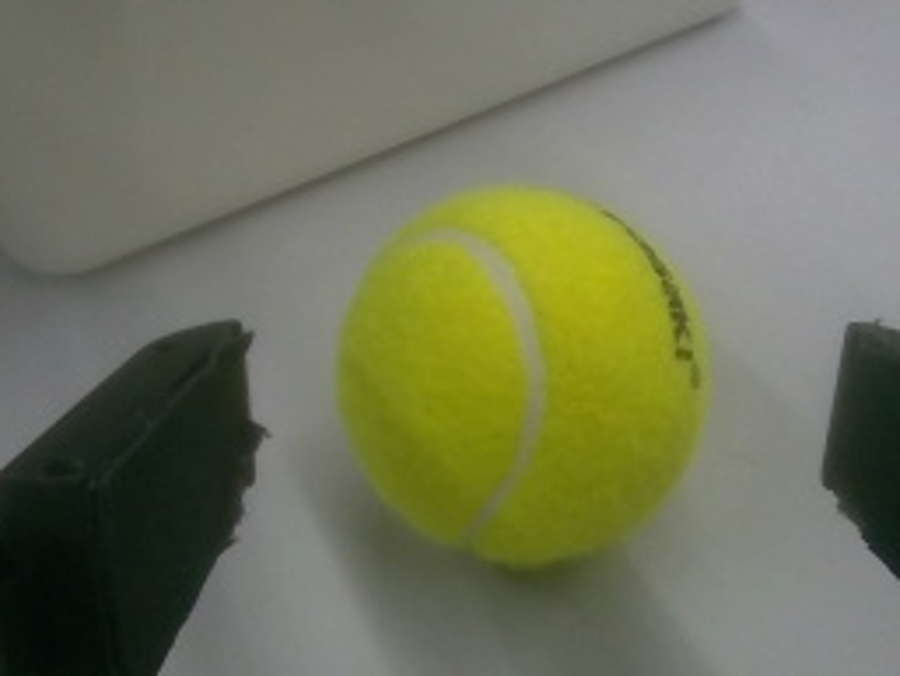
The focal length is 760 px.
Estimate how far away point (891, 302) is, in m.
0.188
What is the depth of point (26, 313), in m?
0.211
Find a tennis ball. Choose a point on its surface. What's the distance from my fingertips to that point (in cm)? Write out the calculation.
Where the fingertips would meet: pixel (531, 355), depth ≈ 11.2 cm
Tennis ball: pixel (527, 376), depth ≈ 10.9 cm
Forward = object depth - fingertip depth = 10.9 - 11.2 = -0.3 cm
Right of the fingertips ≈ -0.1 cm
Down from the fingertips ≈ 0.3 cm
Distance = √(forward² + right² + down²) = √((-0.3)² + (-0.1)² + 0.3²) = 0.4 cm
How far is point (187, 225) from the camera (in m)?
0.219
